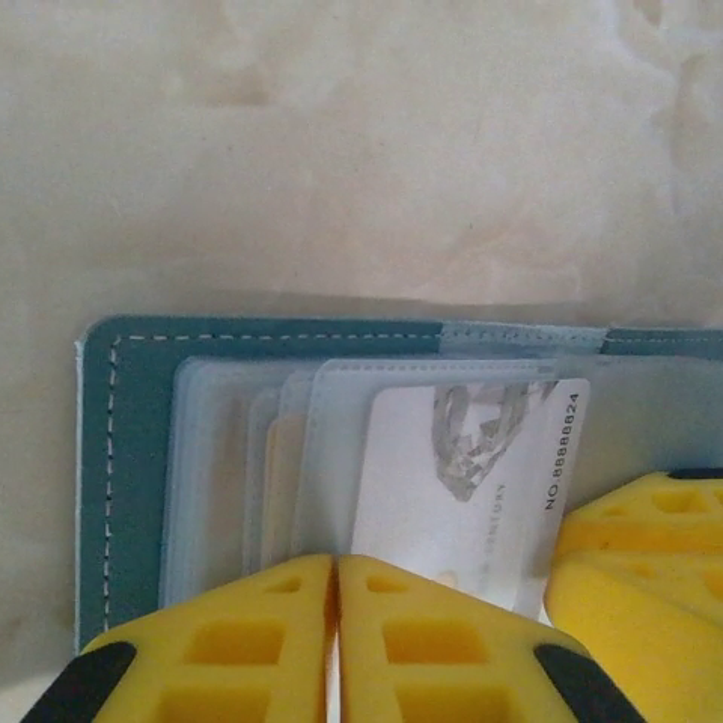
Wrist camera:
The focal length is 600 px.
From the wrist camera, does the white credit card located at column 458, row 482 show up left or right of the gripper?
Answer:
Right
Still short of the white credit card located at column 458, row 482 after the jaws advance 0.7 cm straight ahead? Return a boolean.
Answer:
True
